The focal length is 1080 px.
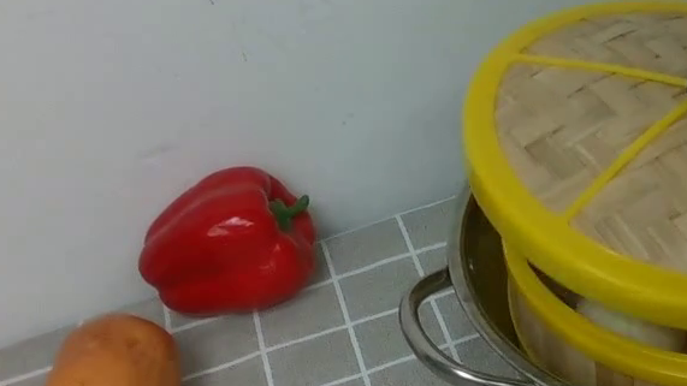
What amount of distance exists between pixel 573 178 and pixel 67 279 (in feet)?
1.02

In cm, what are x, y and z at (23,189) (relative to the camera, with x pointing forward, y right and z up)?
(59.3, -16.2, 0.2)

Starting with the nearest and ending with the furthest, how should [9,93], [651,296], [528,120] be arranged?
[651,296], [528,120], [9,93]

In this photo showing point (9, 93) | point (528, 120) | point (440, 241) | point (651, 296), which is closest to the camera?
point (651, 296)

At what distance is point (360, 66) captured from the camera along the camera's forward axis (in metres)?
0.60

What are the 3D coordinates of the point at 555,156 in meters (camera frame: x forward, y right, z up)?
(0.458, 0.090, 0.016)

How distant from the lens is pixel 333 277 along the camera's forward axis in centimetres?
62.1

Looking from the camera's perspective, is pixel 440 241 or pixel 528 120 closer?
pixel 528 120

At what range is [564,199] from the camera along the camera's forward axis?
43.8 cm

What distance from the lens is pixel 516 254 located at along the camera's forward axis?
0.47 metres

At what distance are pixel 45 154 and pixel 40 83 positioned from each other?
0.04 m

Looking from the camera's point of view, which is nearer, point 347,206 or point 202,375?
point 202,375

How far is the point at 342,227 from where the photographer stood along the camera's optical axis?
2.164 ft

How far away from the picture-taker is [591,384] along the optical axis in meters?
0.45

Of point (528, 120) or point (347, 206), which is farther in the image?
point (347, 206)

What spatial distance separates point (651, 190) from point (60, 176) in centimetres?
31.4

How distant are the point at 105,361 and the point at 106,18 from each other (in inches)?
6.47

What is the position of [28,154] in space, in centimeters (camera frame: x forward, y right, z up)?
(58.3, -15.7, 1.9)

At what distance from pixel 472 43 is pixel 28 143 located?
0.778 ft

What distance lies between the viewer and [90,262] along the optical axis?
2.065ft

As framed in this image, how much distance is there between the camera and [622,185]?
1.443 ft

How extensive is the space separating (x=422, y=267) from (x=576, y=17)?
6.61 inches

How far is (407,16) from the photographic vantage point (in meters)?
0.59
